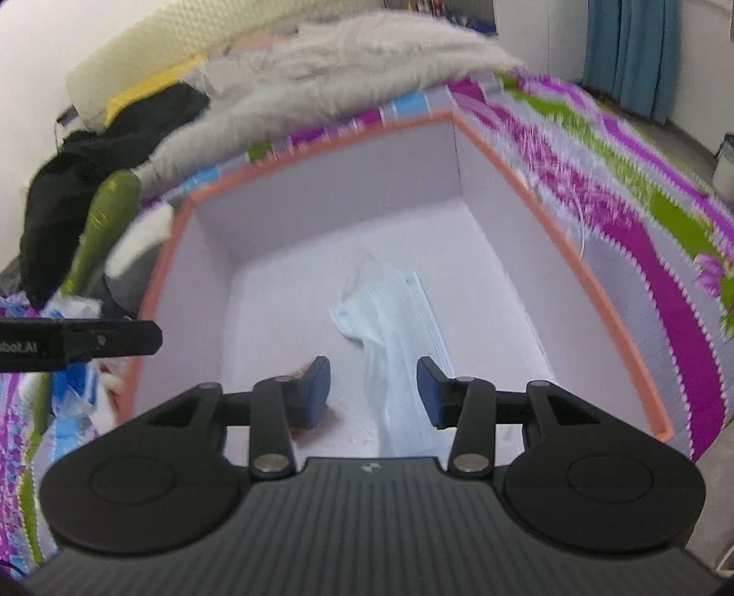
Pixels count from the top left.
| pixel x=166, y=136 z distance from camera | 60.0 centimetres |
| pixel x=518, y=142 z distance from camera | 44.3 centimetres |
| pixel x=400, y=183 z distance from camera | 37.0 centimetres |
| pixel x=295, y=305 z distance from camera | 35.2 centimetres |
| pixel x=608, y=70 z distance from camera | 138.2 centimetres |
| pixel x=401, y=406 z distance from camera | 25.3 centimetres |
